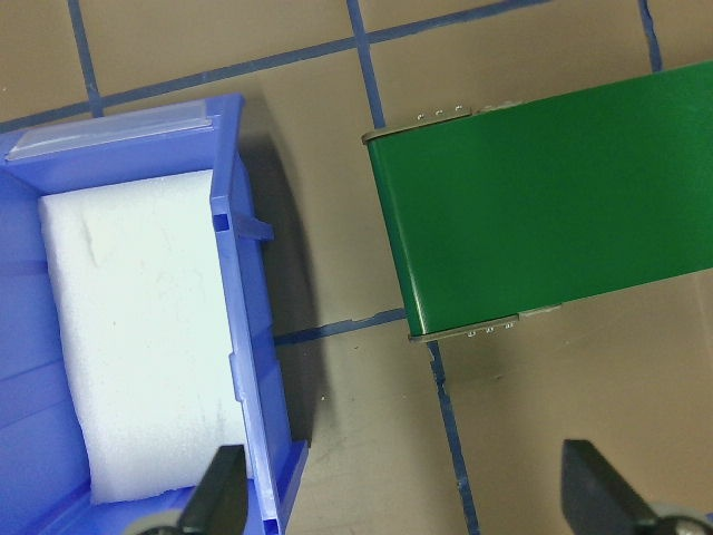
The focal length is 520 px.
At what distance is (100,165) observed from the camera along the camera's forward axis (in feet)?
1.320

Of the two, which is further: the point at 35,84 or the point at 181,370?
the point at 35,84

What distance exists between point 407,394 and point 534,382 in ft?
0.361

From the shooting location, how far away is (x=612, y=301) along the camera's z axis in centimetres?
44.6

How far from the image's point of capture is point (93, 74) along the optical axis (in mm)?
449

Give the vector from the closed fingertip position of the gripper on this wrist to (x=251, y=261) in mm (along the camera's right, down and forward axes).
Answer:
(-90, -63, 211)

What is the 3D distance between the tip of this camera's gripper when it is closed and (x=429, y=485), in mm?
320

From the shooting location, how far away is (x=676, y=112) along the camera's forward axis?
375mm

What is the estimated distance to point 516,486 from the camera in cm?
44.8

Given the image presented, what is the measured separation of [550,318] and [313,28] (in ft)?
1.062

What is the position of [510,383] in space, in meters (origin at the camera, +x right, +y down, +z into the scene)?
(0.131, 0.099, 0.447)

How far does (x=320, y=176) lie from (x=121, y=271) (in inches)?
7.15

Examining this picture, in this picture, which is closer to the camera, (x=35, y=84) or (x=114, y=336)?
(x=114, y=336)

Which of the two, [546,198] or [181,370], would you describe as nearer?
[546,198]

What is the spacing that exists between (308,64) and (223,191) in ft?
0.614

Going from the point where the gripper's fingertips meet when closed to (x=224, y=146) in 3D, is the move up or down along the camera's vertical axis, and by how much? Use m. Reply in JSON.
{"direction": "up", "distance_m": 0.141}

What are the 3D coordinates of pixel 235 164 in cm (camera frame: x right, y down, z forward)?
(-8.2, -7.0, 34.5)

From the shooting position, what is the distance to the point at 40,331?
1.321 ft

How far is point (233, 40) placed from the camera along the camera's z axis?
0.448 metres

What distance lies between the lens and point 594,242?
376 mm

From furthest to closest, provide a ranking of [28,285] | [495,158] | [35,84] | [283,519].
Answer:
[35,84] > [28,285] > [495,158] > [283,519]

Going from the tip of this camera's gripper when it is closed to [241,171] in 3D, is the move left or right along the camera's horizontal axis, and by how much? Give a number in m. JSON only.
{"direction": "left", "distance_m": 0.103}

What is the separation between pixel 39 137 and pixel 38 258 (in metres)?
0.095

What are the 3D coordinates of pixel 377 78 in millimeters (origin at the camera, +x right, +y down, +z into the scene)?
(15, -165, 446)

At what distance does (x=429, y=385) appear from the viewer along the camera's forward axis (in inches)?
17.64

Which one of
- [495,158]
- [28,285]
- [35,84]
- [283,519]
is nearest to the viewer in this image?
[283,519]

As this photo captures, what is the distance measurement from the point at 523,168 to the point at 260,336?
22.6cm
